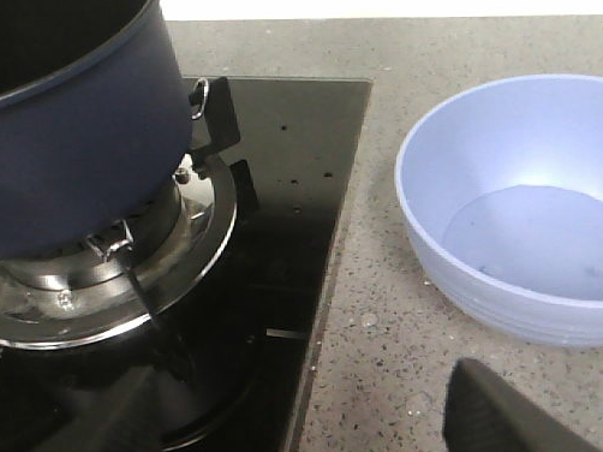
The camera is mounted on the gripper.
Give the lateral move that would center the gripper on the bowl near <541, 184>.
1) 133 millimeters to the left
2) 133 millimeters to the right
2) 133 millimeters to the right
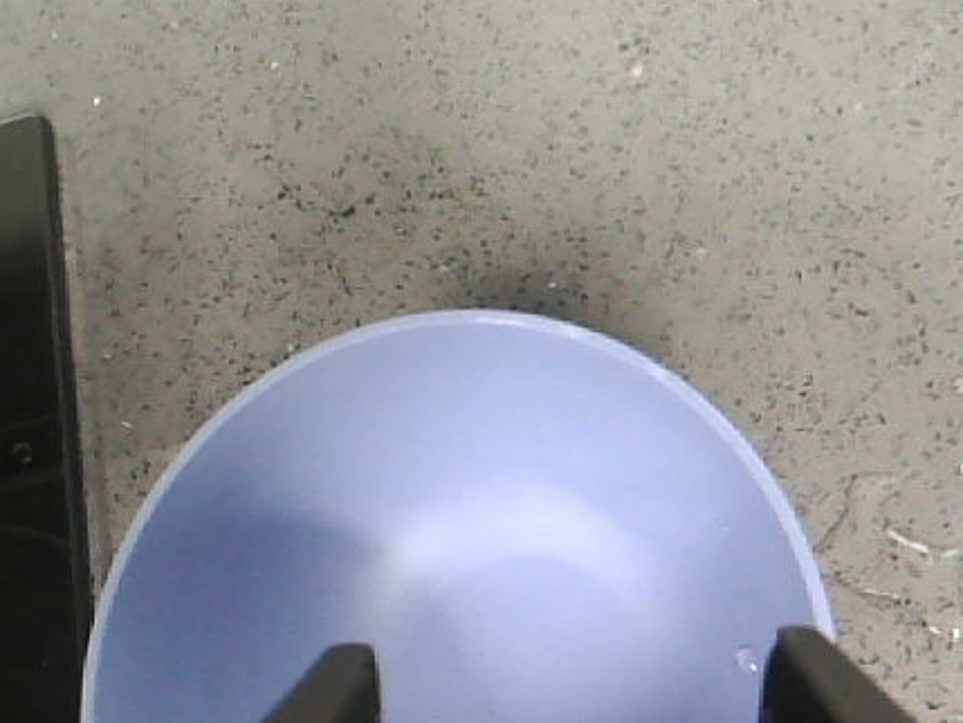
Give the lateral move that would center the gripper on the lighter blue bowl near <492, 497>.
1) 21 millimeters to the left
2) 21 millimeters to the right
1) 21 millimeters to the left
